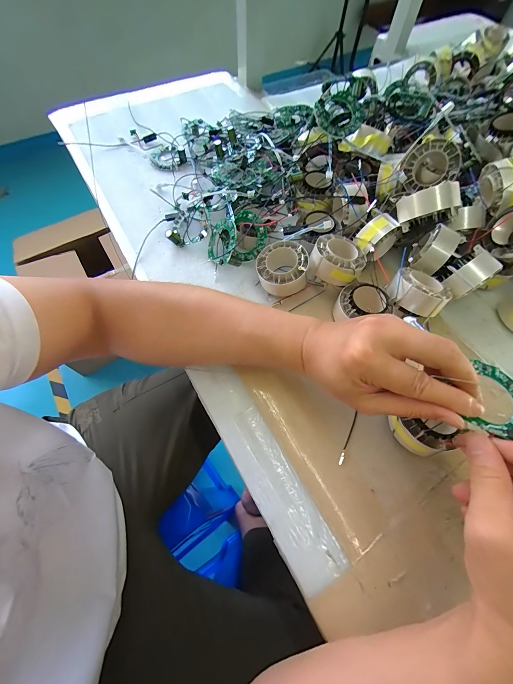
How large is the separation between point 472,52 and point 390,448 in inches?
33.04

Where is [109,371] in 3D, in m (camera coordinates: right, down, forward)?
(-0.597, 0.119, 1.129)

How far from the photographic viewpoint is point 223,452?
3.319 feet

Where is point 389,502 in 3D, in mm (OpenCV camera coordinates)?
(130, 157, 272)

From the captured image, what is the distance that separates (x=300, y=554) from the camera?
0.839ft

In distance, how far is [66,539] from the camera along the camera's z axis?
0.312 m

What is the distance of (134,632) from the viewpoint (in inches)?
15.51

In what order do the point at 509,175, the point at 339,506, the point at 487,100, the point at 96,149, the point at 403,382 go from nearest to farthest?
the point at 403,382
the point at 339,506
the point at 509,175
the point at 487,100
the point at 96,149

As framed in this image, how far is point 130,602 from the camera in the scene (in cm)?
40.5

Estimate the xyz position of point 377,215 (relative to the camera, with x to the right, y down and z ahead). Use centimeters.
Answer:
(15.4, -16.2, 35.5)

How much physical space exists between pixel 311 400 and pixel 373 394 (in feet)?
0.333

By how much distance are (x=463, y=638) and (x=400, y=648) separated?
0.142 ft

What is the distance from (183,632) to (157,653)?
38 mm

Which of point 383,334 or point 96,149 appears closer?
point 383,334

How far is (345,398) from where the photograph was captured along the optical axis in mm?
231

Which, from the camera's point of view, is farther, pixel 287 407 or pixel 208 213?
pixel 208 213

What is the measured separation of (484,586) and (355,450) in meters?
0.131

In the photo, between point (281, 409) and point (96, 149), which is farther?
point (96, 149)

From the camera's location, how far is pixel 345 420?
1.000 feet

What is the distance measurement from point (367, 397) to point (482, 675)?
16.7cm

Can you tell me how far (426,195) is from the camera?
1.052 feet

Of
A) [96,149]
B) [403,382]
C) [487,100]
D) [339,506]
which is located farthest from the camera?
[96,149]

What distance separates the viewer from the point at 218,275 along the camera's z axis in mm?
386
